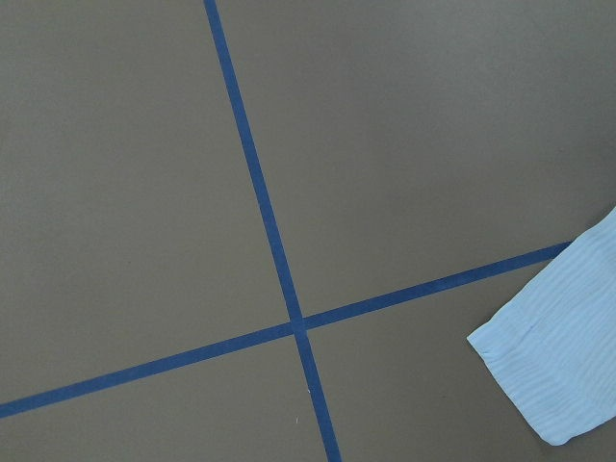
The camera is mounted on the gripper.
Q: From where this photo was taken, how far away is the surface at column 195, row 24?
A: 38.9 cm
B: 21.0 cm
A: A
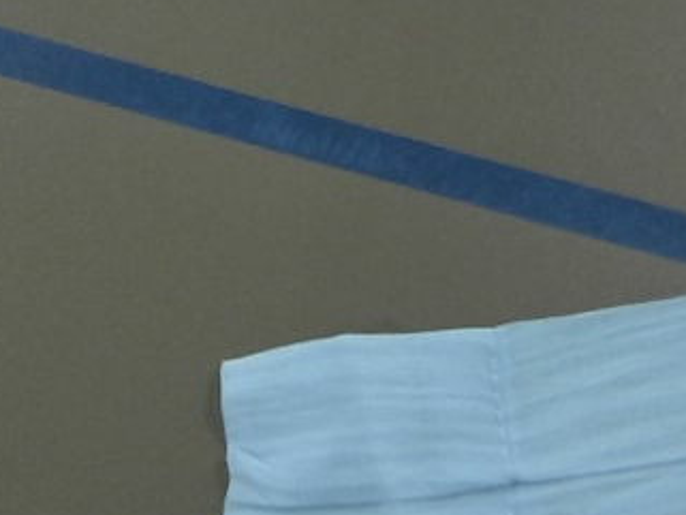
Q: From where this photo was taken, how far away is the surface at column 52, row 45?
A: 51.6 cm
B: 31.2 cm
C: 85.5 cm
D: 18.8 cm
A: D
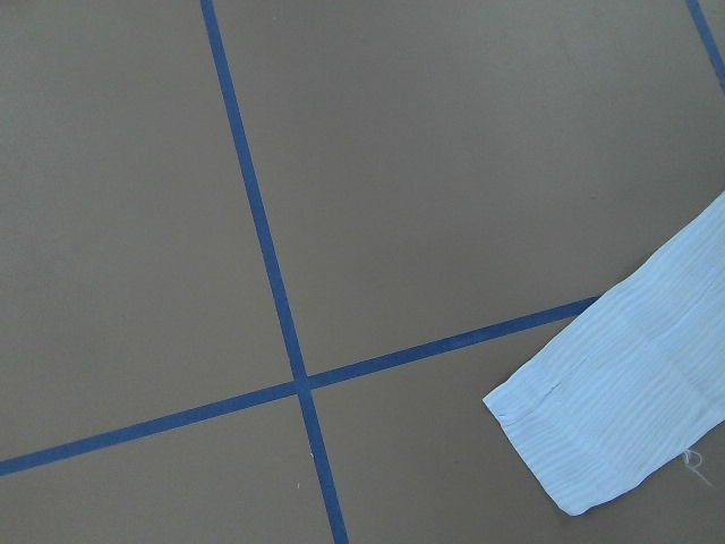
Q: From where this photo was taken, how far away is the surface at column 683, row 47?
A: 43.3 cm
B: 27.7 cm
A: A
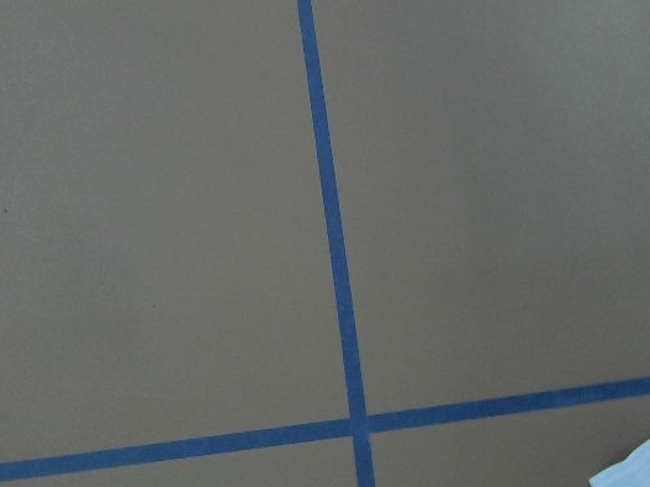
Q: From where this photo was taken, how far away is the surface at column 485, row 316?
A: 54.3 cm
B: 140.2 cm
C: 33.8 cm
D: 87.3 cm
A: C
